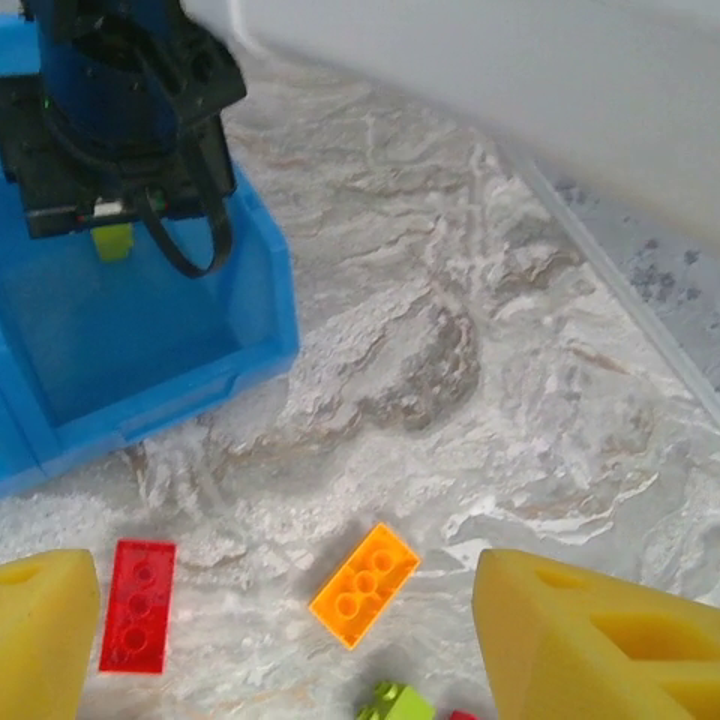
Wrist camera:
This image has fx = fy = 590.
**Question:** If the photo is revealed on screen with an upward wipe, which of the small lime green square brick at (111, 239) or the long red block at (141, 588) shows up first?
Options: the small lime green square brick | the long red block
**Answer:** the long red block

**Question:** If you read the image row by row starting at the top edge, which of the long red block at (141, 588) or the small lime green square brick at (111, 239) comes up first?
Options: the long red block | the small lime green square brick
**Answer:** the small lime green square brick

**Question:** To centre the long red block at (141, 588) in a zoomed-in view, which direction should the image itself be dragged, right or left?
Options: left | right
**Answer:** right

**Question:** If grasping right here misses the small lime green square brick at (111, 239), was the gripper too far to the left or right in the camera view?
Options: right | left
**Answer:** right

